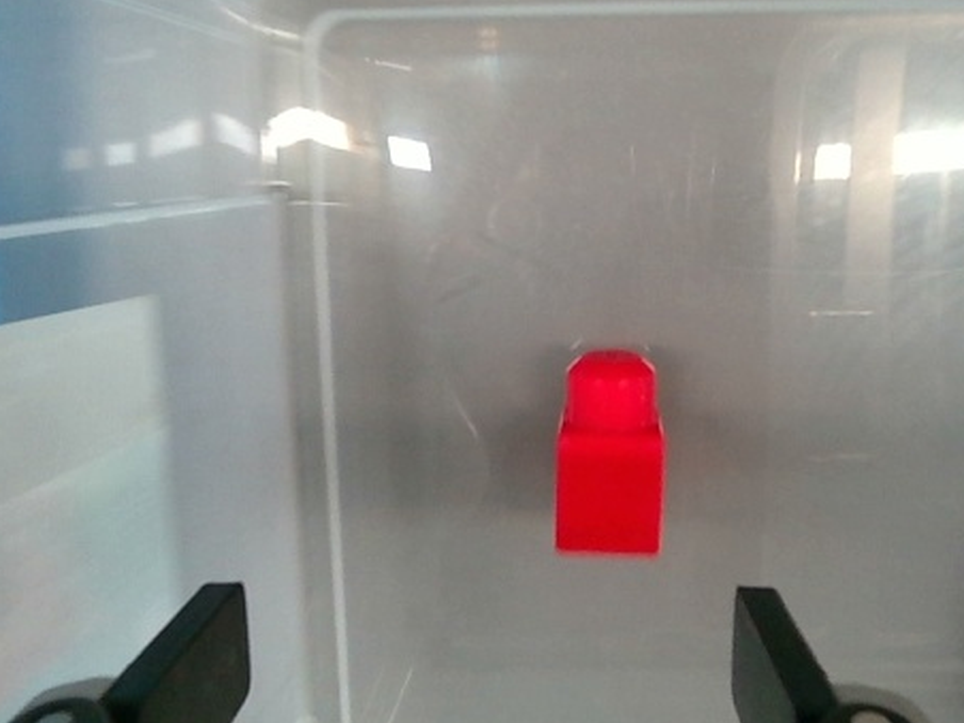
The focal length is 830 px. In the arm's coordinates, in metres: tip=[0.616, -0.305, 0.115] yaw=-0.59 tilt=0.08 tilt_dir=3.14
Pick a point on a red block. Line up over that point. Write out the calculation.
Red block: at (613, 453)
Spot straight below the gripper: (534, 464)
Gap right in the image ≈ 0.025 m
Gap up in the image ≈ 0.016 m
Image right, in the arm's axes = (cos(yaw), sin(yaw)) = (cos(-0.59), sin(-0.59)) = (0.831, -0.556)
Image up, in the arm's axes = (-sin(yaw), cos(yaw)) = (0.556, 0.831)
Move = gap right × image right + gap up × image up = 0.025 × (0.831, -0.556) + 0.016 × (0.556, 0.831) = (0.030, -0.001) m
New position = tip + move = (0.616, -0.305) + (0.030, -0.001) = (0.646, -0.306) m
Distance to move = √(0.030² + (-0.001)²) = 0.030 m
Lined up already (within 0.02 m)? 0.030 ≥ 0.02, so no
